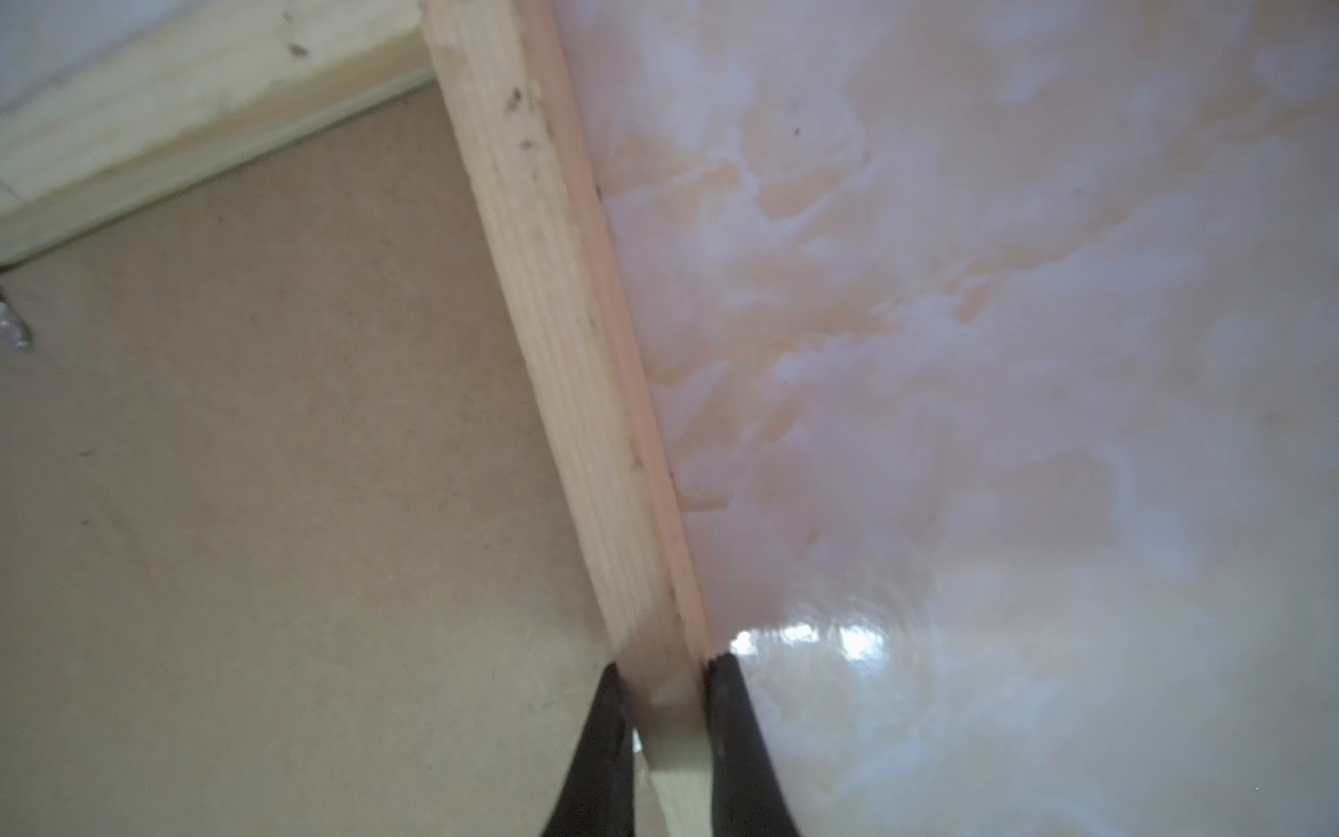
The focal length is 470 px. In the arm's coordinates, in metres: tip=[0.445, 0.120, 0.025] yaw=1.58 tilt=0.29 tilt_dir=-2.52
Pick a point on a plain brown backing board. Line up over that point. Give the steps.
Plain brown backing board: pixel (252, 471)
Spot straight below the gripper: (660, 688)
Offset right in the image: about -0.094 m
Offset up in the image: about 0.036 m
Image right, in the arm's axes = (cos(yaw), sin(yaw)) = (cos(1.58), sin(1.58)) = (-0.009, 1.000)
Image up, in the arm's axes = (-sin(yaw), cos(yaw)) = (-1.000, -0.009)
Move = offset right * image right + offset up * image up = -0.094 * (-0.009, 1.000) + 0.036 * (-1.000, -0.009) = (-0.035, -0.094) m
New position = tip + move = (0.445, 0.120) + (-0.035, -0.094) = (0.410, 0.026) m
Distance to move = sqrt((-0.035)^2 + (-0.094)^2) = 0.100 m
Lined up before moving (within 0.02 m)? 0.100 >= 0.02, so no
